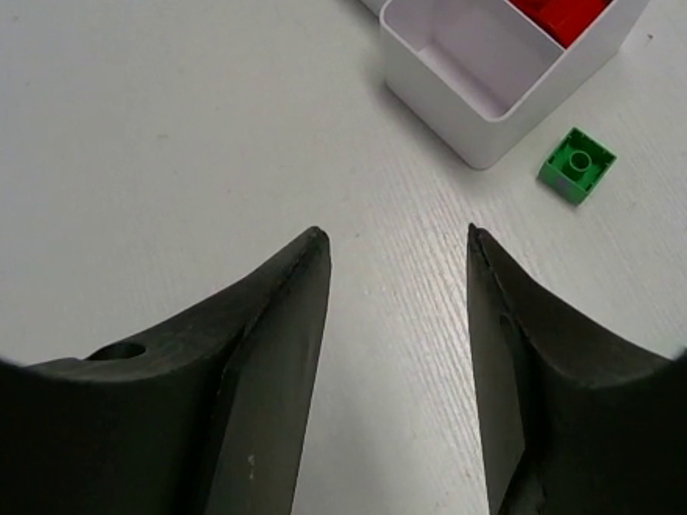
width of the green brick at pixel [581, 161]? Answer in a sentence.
In reality, the green brick at pixel [581, 161] is 33 mm wide.
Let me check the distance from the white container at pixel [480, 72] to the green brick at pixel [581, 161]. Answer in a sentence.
The straight-line distance between the white container at pixel [480, 72] and the green brick at pixel [581, 161] is 84 mm.
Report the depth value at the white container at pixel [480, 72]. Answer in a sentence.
From the viewpoint of this photo, the white container at pixel [480, 72] is 388 mm away.
